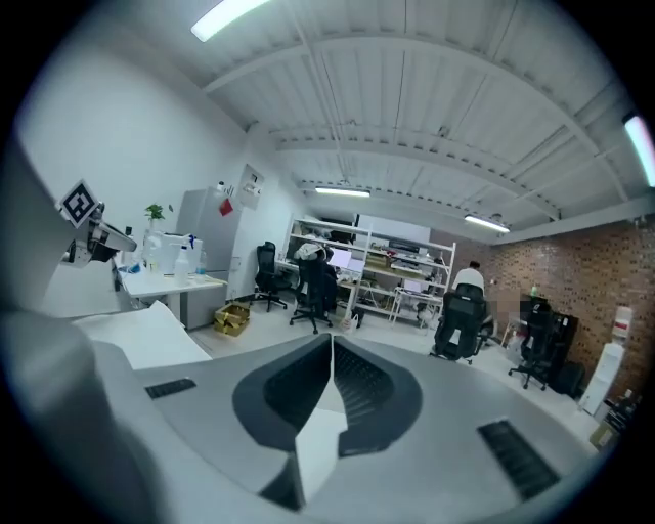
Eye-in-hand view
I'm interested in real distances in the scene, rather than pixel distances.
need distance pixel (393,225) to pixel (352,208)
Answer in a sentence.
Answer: In the real scene, pixel (393,225) and pixel (352,208) are separated by 6 feet, point to point.
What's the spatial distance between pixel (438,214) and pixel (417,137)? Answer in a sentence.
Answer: The actual distance between pixel (438,214) and pixel (417,137) is close to 8 feet.
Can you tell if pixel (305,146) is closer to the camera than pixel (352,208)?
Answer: Yes.
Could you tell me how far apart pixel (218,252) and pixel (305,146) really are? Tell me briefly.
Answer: Between pixel (218,252) and pixel (305,146), the distance is 7 feet.
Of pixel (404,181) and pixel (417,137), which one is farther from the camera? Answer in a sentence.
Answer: Of the pair pixel (417,137) and pixel (404,181), the one farther out is pixel (404,181).
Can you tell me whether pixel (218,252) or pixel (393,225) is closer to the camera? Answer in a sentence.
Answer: From the camera's viewpoint, the closer of pixel (218,252) and pixel (393,225) is pixel (218,252).
